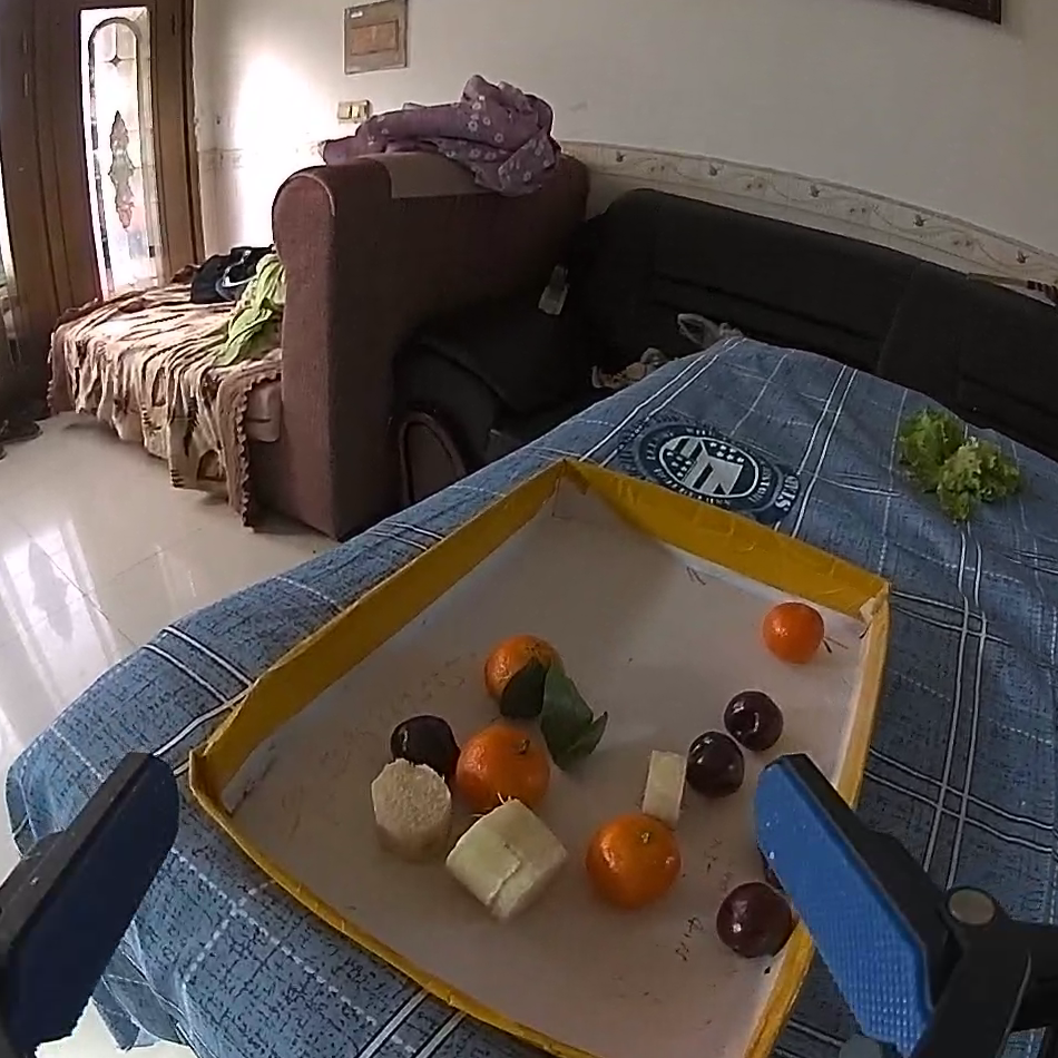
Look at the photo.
Q1. The shallow yellow-rimmed tray — depth?
A1. 396 mm

Q2. To grasp the pale peeled fruit at (412, 801), what opening width is needed?
A2. 28 mm

Q3. Give the 3D distance separating the pale peeled fruit at (412, 801) and the shallow yellow-rimmed tray at (653, 589).
A3. 217 mm

Q4. What distance is the pale peeled fruit at (412, 801) from the camera at?
A4. 236 mm

Q5. Quick one: depth of the dark plum at (715, 761)?
A5. 270 mm

